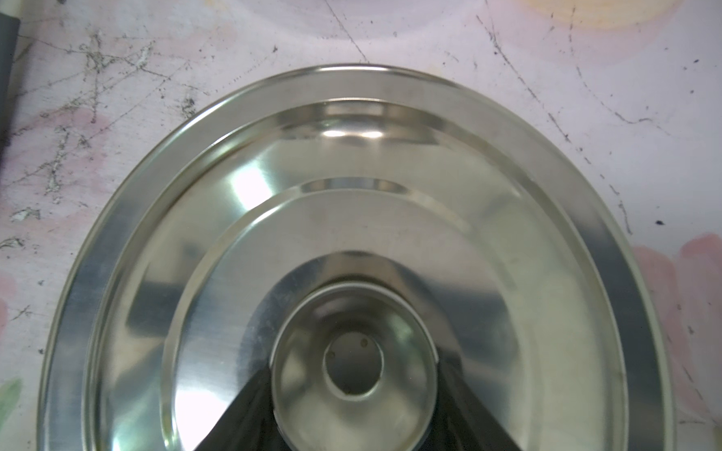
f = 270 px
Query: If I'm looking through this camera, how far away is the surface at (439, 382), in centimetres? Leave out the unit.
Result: 9.1
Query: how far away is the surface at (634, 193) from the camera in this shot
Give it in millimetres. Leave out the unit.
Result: 168
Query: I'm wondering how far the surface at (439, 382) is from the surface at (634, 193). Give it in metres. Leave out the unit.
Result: 0.170
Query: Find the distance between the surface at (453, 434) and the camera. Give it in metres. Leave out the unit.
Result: 0.081
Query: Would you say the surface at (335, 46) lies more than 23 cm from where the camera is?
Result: no
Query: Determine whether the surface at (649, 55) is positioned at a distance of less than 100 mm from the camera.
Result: no
